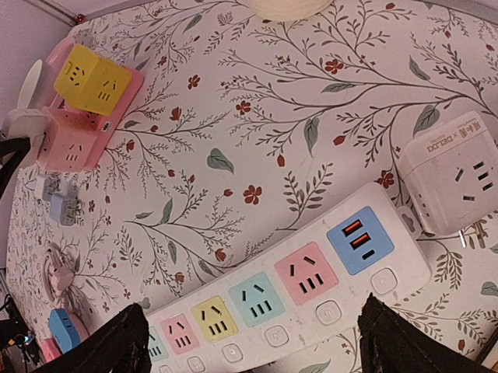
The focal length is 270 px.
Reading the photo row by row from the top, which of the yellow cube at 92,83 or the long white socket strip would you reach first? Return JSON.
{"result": "the yellow cube"}
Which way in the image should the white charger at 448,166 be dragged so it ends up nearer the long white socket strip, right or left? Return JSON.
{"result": "left"}
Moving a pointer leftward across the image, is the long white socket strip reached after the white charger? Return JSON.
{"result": "yes"}
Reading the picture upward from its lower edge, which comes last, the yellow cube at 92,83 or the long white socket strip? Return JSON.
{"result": "the yellow cube"}
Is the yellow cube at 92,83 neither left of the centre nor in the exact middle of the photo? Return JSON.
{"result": "no"}
